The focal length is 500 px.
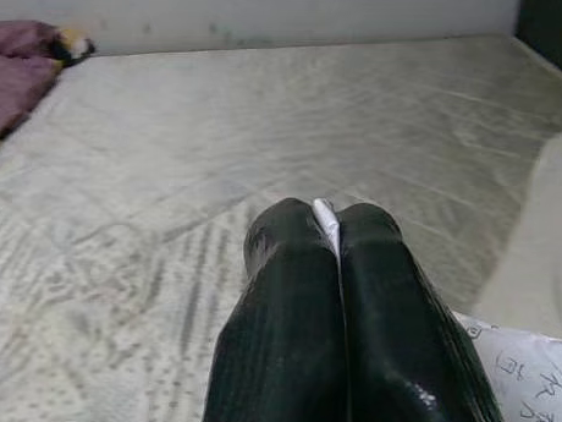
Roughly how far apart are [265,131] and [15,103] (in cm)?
55.6

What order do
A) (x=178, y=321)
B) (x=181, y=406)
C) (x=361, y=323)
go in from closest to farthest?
(x=361, y=323) → (x=181, y=406) → (x=178, y=321)

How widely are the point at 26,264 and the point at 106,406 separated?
0.912 ft

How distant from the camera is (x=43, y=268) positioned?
0.676m

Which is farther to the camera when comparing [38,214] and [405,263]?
[38,214]

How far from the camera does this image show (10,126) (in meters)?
1.008

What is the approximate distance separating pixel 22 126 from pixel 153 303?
614mm

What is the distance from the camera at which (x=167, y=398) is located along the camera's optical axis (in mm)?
511

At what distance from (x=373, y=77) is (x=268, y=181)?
0.451m

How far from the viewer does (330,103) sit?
102.2 cm

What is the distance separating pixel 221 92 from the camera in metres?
1.084

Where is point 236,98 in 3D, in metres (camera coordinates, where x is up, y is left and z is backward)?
(0.242, 0.096, -1.059)

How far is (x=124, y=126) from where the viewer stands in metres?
0.987

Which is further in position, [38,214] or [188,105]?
[188,105]

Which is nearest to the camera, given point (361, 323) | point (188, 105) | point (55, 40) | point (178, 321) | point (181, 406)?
point (361, 323)

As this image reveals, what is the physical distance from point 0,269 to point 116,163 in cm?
27.6

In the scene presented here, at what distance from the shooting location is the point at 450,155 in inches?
33.38

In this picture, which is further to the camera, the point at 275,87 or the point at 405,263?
the point at 275,87

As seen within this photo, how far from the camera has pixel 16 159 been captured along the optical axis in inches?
35.82

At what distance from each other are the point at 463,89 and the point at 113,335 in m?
0.841

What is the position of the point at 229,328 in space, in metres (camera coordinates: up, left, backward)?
(-0.016, 0.007, -0.068)

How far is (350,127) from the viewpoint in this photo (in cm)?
93.8

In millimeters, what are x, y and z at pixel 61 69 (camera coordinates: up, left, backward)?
(357, 553, -1241)
